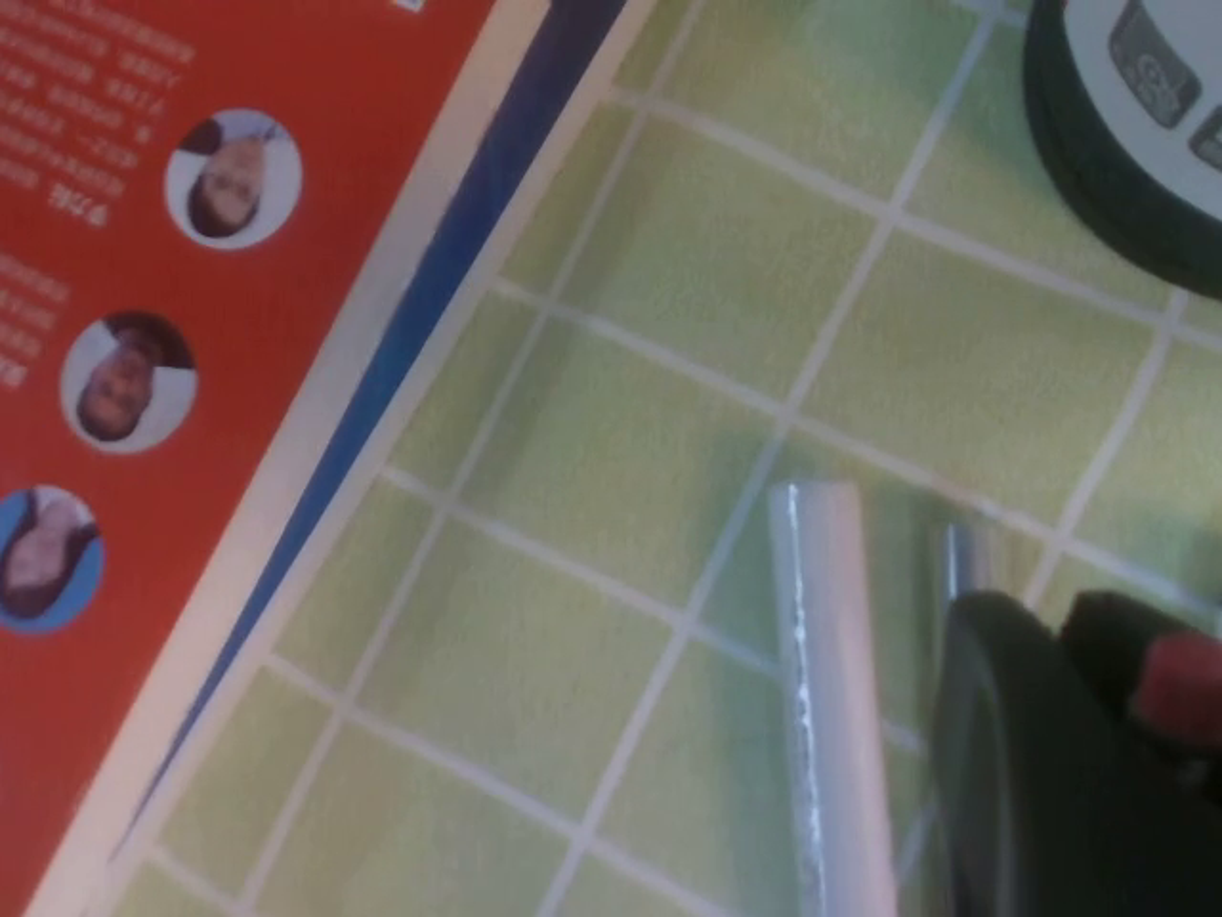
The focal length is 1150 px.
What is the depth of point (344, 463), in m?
0.204
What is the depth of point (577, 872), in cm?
19.6
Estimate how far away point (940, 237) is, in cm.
19.7
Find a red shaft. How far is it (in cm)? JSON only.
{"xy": [1184, 681], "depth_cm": 9.1}
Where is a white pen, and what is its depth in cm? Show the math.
Location: (825, 673)
Edge pixels: (787, 703), (875, 696)
Size in pixels = √((875 − 787)² + (703 − 696)²) = 88 px
True size ≈ 1.4 cm
Depth = focal length × true size ÷ size in pixels = 1150 × 1.4 ÷ 88 = 18.3 cm
